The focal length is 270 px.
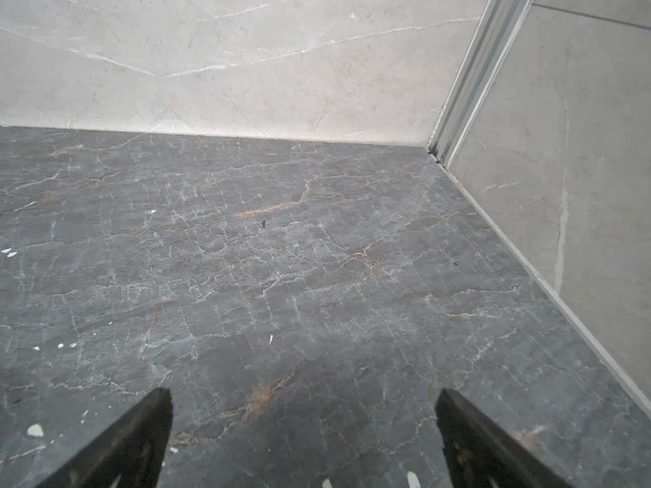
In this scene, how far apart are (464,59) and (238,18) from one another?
1.076 ft

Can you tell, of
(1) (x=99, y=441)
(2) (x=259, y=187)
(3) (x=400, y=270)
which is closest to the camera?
(1) (x=99, y=441)

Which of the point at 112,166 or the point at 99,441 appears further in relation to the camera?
the point at 112,166

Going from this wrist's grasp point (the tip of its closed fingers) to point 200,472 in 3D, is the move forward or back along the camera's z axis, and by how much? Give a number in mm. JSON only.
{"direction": "forward", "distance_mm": 46}

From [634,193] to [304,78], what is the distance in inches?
14.95

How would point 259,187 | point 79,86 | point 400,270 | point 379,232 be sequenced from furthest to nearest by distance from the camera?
point 79,86 > point 259,187 > point 379,232 > point 400,270

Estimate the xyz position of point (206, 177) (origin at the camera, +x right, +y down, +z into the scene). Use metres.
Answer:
(-0.141, -0.074, 0.315)

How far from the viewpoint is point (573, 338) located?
0.245 metres

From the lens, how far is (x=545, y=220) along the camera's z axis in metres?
0.331

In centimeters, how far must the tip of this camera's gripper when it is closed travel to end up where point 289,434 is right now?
8.6

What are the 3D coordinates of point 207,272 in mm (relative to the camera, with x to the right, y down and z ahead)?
(-100, 22, 225)

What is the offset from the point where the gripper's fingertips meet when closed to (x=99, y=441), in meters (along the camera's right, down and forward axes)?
(-0.052, -0.003, -0.028)

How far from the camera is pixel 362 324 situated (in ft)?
0.714

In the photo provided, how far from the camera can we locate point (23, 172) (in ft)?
0.889

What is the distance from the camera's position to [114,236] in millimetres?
234

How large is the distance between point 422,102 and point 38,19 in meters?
0.513

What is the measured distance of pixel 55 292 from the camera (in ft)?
0.624

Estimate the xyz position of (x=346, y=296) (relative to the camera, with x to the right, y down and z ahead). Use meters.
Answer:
(0.016, 0.041, 0.233)

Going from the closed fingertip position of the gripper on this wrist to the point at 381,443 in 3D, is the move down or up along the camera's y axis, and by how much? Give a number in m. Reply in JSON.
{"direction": "down", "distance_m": 0.061}

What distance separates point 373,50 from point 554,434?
430 mm

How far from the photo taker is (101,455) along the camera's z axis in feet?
0.203

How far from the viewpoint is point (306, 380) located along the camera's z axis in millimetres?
182

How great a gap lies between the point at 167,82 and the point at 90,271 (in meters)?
0.276

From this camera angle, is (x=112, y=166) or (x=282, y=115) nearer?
(x=112, y=166)

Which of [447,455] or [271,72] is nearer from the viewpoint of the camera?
[447,455]

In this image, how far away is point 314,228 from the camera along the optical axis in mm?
284

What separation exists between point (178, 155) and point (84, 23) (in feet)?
0.583
